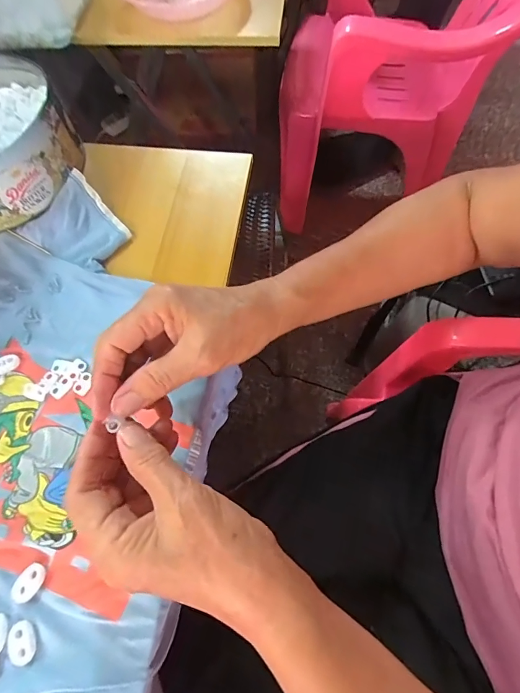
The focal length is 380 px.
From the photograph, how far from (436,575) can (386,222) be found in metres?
0.33

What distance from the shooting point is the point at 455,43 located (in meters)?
0.56

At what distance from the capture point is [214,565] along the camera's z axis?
198 millimetres

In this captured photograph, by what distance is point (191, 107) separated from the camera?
1053mm

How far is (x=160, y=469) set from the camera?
220 millimetres

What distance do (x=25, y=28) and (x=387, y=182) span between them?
0.89 meters

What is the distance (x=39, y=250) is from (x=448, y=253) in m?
0.38

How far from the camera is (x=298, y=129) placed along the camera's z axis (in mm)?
808

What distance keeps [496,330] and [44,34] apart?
685 millimetres

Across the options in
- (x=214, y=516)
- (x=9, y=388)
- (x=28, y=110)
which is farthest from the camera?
(x=28, y=110)

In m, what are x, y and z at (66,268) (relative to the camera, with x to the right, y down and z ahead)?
(-0.188, -0.076, 0.361)

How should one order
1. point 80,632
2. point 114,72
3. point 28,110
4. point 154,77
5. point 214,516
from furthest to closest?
point 154,77 > point 114,72 > point 28,110 > point 80,632 > point 214,516

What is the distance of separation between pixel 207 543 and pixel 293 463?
27.5cm

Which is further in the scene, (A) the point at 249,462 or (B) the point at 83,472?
(A) the point at 249,462

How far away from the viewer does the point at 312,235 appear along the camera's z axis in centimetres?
101.0

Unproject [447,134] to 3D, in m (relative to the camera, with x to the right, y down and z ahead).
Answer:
(0.383, -0.437, 0.776)

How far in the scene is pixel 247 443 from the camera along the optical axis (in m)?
0.85

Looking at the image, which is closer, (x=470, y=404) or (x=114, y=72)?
(x=470, y=404)

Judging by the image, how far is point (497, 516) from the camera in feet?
1.00

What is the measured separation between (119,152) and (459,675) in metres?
0.59

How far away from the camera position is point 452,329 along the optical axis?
39.3 cm

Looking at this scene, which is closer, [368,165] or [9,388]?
[9,388]

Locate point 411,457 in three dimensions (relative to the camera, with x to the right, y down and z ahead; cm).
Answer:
(16.5, 12.0, 43.5)
